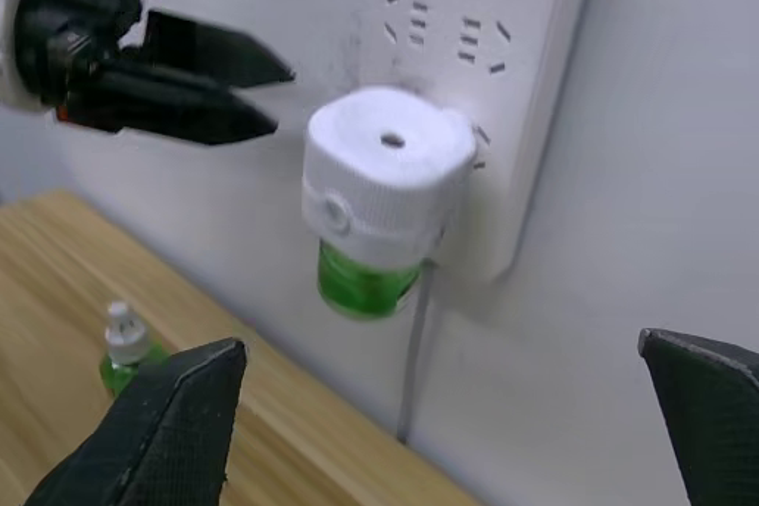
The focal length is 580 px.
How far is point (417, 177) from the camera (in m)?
0.199
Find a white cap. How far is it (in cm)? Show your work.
Location: (127, 334)
Endpoints: (128, 305), (128, 364)
Apparent span = 364 - 305 = 59 px
Actual span ≈ 4.1 cm
Depth = focal length * actual span / apparent span = 580 * 4.1 / 59 = 40.3 cm
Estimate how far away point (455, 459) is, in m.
0.415
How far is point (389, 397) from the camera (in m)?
0.423
